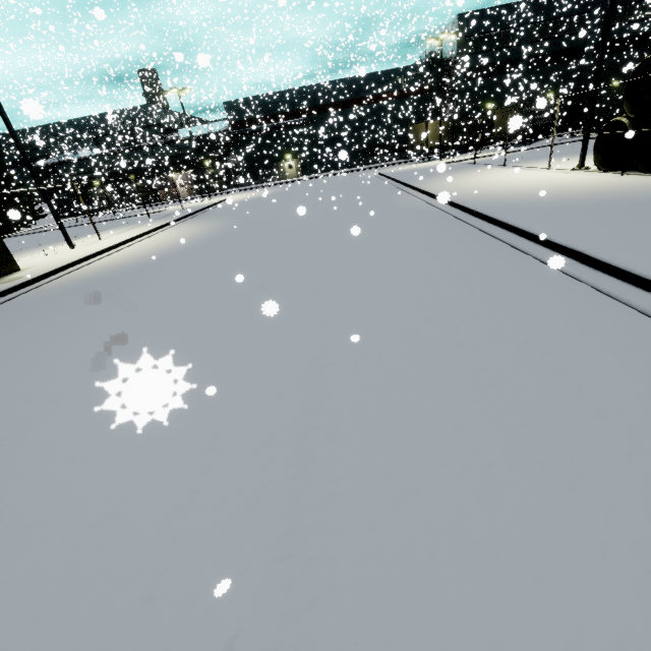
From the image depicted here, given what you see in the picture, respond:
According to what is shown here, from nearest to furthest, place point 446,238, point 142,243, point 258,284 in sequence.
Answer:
point 258,284, point 446,238, point 142,243

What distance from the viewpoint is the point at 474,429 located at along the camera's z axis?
3037 millimetres

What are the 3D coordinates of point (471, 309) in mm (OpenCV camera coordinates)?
(2281, -246, 5086)

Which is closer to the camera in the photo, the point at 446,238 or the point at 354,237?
the point at 446,238

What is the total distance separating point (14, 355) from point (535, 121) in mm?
48459

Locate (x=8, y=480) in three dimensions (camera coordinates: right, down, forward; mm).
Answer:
(-3316, 1623, 3406)

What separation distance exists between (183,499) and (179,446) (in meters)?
0.71

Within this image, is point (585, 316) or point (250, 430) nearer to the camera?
point (250, 430)

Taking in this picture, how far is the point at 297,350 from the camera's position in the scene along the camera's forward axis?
15.8 feet

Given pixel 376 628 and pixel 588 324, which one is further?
pixel 588 324

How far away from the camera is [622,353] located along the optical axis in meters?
3.66

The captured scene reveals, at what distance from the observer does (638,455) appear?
257 centimetres

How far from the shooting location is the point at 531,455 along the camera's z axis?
273 cm

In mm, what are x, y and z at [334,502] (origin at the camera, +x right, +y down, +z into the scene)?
(69, 1426, 2615)

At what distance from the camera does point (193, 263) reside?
426 inches

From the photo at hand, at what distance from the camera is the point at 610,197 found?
29.1 ft

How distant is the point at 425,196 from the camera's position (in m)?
15.2

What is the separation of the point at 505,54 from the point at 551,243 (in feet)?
171

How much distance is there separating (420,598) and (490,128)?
53487 millimetres

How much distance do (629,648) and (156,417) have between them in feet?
8.78

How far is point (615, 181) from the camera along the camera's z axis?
10633 millimetres

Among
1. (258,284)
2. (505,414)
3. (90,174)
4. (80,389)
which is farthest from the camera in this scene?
(90,174)

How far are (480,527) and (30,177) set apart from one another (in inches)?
4356
